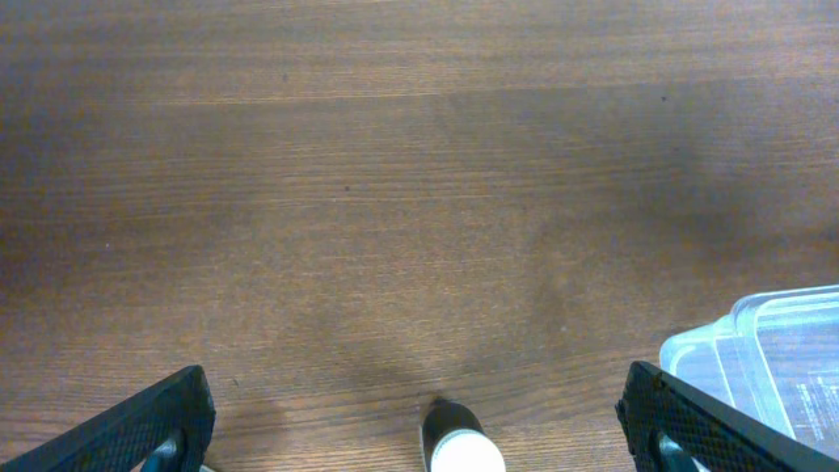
In the frame, is the container near (x=758, y=358) to the right or to the left of the white cap near (x=467, y=452)? Answer: right
To widen the gap from the white cap near (x=467, y=452), which vertical direction should the gripper move in the picture? Answer: up
